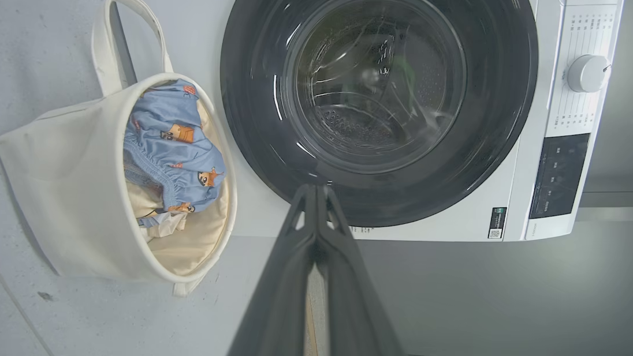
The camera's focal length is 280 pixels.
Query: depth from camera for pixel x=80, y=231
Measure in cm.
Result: 35.2
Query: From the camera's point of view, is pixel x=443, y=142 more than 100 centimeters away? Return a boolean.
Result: false
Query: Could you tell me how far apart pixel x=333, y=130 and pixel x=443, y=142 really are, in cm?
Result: 19.6
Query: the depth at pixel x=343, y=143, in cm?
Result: 52.9
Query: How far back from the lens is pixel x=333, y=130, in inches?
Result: 20.8
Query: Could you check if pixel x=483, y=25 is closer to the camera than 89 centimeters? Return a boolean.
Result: true
